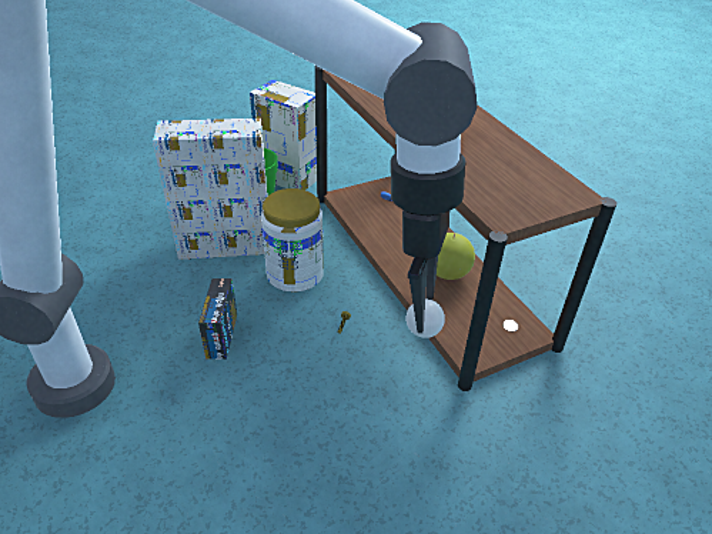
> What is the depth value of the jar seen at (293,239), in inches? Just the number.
34.3
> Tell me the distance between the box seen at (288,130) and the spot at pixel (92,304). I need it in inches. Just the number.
16.9
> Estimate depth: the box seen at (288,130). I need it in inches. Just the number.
42.2
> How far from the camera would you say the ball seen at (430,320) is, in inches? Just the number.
25.9
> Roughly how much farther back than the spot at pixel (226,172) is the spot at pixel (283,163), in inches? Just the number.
8.8
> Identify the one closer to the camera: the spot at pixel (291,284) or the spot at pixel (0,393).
spot at pixel (0,393)
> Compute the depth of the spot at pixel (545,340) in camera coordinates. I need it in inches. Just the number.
33.8
